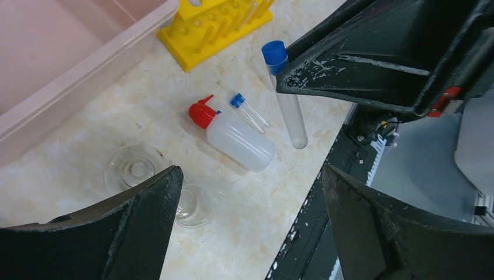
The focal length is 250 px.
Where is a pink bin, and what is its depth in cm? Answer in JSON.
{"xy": [74, 42], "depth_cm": 35.8}
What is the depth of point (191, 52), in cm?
42.1
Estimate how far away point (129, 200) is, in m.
0.091
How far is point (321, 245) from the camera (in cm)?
46.9
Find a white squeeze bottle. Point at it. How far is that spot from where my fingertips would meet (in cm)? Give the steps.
Where the fingertips would meet: pixel (251, 172), depth ≈ 14.9 cm
White squeeze bottle: pixel (233, 137), depth ≈ 38.8 cm
Forward = object depth − fingertip depth = 38.8 − 14.9 = 23.9 cm
Right of the fingertips ≈ -2.6 cm
Down from the fingertips ≈ -2.3 cm
Distance = √(forward² + right² + down²) = √(23.9² + (-2.6)² + (-2.3)²) = 24.2 cm
